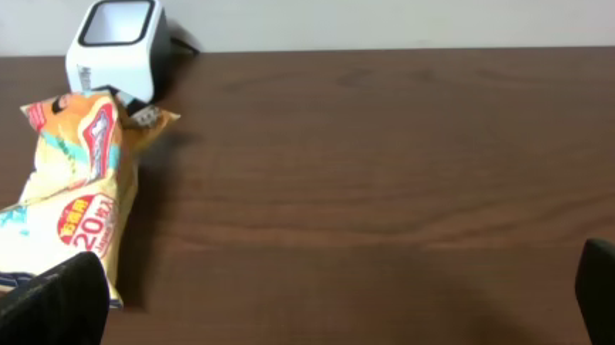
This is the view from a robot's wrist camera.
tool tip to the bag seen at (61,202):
247 millimetres
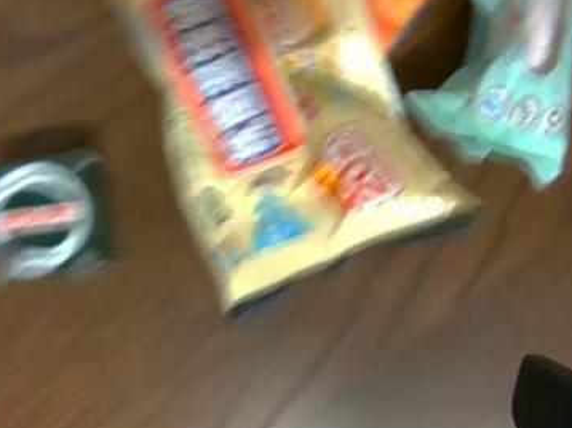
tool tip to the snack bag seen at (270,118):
161 millimetres
